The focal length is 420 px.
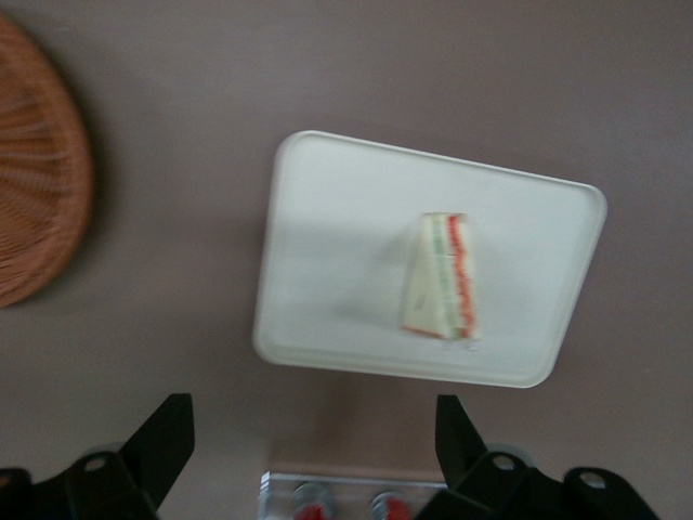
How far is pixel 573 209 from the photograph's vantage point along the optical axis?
0.490m

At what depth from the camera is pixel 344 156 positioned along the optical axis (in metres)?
0.444

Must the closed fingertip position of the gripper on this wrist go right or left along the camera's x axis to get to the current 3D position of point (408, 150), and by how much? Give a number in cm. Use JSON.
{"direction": "right", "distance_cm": 7.5}

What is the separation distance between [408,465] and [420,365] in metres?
0.154

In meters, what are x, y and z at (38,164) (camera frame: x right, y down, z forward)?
(-0.300, -0.098, 0.402)

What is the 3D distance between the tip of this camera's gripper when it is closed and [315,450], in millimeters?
429

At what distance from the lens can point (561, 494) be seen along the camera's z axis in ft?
0.324

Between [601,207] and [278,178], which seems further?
[601,207]

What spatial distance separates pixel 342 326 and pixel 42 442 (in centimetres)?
38.7

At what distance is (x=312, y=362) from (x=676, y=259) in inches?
18.57

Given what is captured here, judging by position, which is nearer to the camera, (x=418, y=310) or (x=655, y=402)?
(x=418, y=310)

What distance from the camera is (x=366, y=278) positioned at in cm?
48.4

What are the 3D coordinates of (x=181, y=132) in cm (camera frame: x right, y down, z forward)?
(-17.0, -13.4, 42.2)

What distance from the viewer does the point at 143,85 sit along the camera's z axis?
40.6 centimetres

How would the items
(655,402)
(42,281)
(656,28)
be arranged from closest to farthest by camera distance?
1. (42,281)
2. (656,28)
3. (655,402)

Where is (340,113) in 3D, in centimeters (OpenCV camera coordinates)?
(-0.9, -15.8, 43.4)

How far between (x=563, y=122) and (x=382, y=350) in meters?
0.330

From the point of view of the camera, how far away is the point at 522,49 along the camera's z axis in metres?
0.435

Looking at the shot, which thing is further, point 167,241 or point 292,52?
point 167,241

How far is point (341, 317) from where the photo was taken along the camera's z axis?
494mm

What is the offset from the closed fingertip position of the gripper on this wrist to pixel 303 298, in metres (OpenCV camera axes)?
(-0.040, -0.015, 0.319)

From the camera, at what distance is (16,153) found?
0.398 m

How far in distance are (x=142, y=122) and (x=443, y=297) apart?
0.370 m

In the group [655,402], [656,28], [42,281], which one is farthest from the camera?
[655,402]

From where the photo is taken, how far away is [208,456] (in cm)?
53.3

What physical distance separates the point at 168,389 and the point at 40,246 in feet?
0.685

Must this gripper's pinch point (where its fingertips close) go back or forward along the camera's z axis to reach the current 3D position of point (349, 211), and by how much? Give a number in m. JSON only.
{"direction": "forward", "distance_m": 0.297}
